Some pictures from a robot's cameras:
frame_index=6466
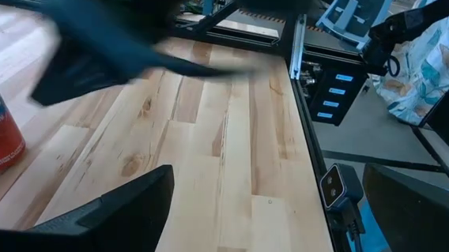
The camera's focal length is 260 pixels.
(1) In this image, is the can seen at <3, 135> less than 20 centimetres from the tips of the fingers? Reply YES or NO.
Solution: NO
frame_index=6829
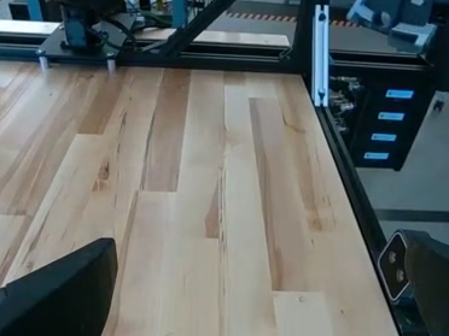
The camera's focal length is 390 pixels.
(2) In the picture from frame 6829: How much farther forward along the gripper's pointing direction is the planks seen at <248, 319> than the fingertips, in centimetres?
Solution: 15.7 centimetres from the fingertips.
